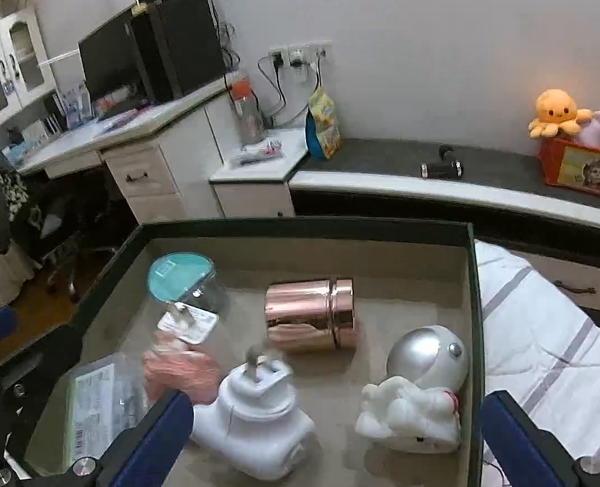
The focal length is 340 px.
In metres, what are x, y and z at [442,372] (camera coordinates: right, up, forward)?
(0.067, -0.059, 0.143)

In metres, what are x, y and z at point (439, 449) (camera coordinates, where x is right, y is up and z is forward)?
(0.067, -0.099, 0.136)

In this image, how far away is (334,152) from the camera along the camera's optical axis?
1.190m

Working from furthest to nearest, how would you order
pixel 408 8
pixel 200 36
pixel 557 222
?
pixel 200 36 → pixel 408 8 → pixel 557 222

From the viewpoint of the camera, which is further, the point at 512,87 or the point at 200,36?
the point at 200,36

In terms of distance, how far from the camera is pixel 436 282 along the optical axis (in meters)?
0.233

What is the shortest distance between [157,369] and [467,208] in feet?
2.895

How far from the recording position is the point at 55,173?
4.145 ft

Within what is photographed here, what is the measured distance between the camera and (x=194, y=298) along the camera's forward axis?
24.3cm

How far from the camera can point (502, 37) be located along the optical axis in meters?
0.810

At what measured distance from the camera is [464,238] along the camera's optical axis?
21.1 centimetres

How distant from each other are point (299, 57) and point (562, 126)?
2.967ft

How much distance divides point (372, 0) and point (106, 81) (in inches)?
47.41

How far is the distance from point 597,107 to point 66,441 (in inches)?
56.05

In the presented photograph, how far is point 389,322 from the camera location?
0.227 m

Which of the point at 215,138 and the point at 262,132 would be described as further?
the point at 262,132

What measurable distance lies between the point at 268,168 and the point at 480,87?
2.489 feet

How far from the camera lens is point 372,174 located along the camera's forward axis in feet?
3.353

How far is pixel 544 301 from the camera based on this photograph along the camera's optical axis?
0.205 meters

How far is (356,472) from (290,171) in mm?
1004

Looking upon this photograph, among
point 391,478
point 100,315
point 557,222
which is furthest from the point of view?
point 557,222

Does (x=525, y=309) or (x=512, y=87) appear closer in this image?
(x=525, y=309)

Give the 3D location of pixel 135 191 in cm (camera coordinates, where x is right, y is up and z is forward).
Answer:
(-58.4, 19.9, 112.3)
